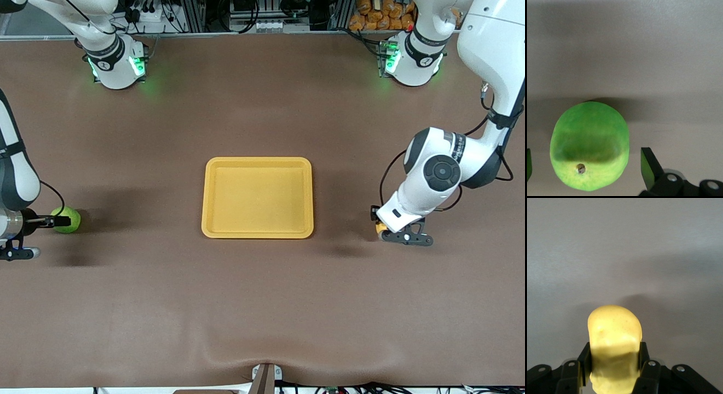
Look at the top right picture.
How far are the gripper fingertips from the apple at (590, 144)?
~1.4 centimeters
